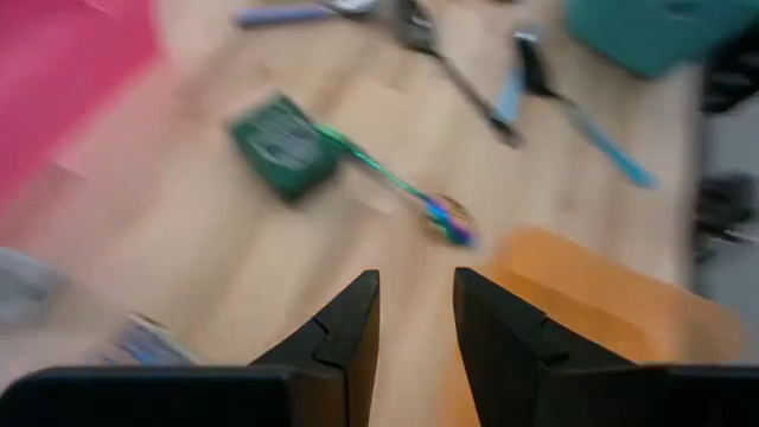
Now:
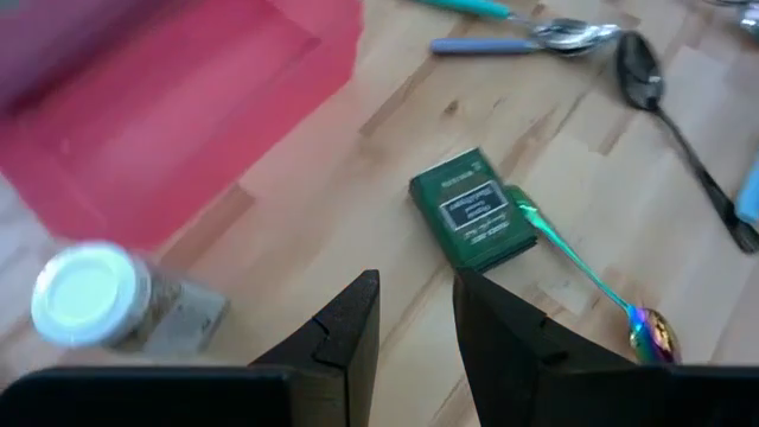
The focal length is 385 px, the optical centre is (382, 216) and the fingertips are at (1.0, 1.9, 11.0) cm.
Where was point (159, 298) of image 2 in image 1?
out of view
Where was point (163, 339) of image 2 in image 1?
out of view
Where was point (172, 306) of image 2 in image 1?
out of view
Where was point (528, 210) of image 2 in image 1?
[338, 140]
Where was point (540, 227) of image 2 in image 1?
[351, 152]
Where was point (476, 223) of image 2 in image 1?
[291, 154]
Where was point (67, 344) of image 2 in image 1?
out of view
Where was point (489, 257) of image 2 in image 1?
[309, 180]
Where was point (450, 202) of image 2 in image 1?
[265, 140]
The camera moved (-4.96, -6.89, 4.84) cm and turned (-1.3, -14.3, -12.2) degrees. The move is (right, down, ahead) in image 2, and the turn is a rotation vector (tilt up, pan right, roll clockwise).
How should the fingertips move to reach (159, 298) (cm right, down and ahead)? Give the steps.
In image 1: out of view, so can't triangulate
Depth ≈ 18.5 cm
Right of the camera = (x − centre x) × depth ÷ focal length = (159 − 382) × 18.5 ÷ 385 = -10.7 cm
Down from the camera = (y − centre y) × depth ÷ focal length = (298 − 216) × 18.5 ÷ 385 = 3.9 cm
From the fingertips = (right, down, depth) − fingertips = (-10.7, 3.9, 18.5) − (1.0, 1.9, 11.0) = (-11.7, 2.0, 7.5) cm
If I closed now, would that point be between the fingertips? no
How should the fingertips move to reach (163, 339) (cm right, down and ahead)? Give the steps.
In image 1: out of view, so can't triangulate
Depth ≈ 20.5 cm
Right of the camera = (x − centre x) × depth ÷ focal length = (163 − 382) × 20.5 ÷ 385 = -11.7 cm
Down from the camera = (y − centre y) × depth ÷ focal length = (339 − 216) × 20.5 ÷ 385 = 6.5 cm
From the fingertips = (right, down, depth) − fingertips = (-11.7, 6.5, 20.5) − (1.0, 1.9, 11.0) = (-12.7, 4.6, 9.5) cm
If I closed now, would that point be between the fingertips? no
